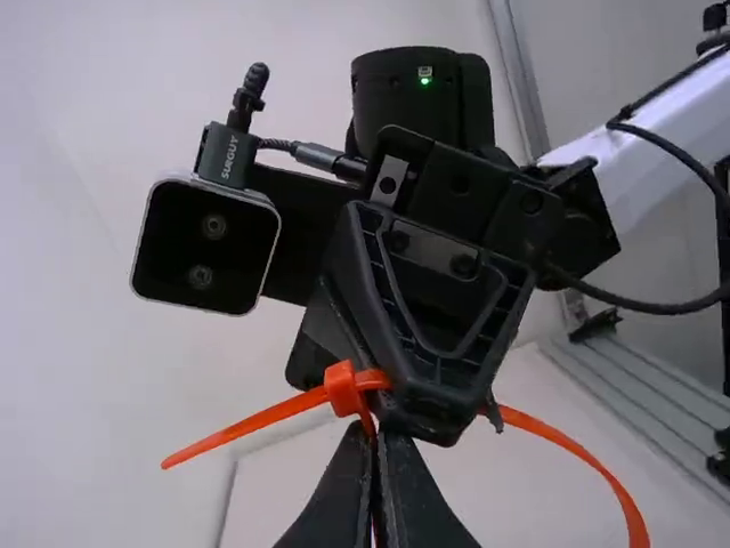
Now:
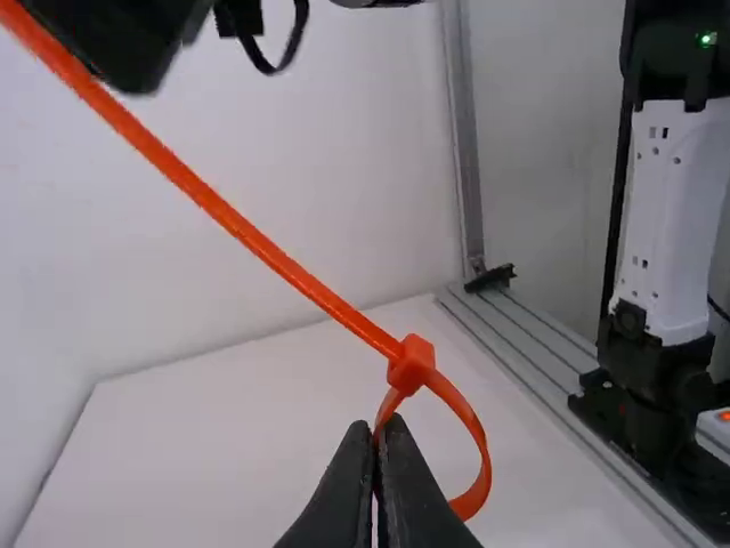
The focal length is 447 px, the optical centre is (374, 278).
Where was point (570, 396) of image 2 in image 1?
[709, 459]
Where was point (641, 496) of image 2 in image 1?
out of view
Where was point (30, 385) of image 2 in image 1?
[192, 469]
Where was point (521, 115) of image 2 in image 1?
hidden
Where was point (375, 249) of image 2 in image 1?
hidden
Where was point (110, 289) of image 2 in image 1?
[242, 374]
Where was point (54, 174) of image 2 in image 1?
hidden
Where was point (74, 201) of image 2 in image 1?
hidden
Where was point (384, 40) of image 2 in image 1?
hidden
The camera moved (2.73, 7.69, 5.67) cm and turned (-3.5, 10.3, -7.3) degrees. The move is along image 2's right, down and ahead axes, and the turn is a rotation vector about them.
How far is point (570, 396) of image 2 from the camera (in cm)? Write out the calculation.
Same point in image 1: (709, 459)
Lens distortion: small
Corrected for the turn = (709, 459) rotated by (3.5, -10.3, 7.3) degrees = (572, 443)
Shift in y = 443 − 396 = 47 px
Pixels from centre = 443 − 278 = 165 px
Depth = (focal length × move down − pixels from centre × move ahead) / shift = (447 × 7.69 − 165 × 5.67) / 47 = (3437.43 − 935.55) / 47 = 2501.88 / 47 = 53.2 cm
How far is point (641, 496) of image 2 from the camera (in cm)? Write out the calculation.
Same point in image 1: out of view, so can't triangulate
Estimated depth ≈ 44.0 cm
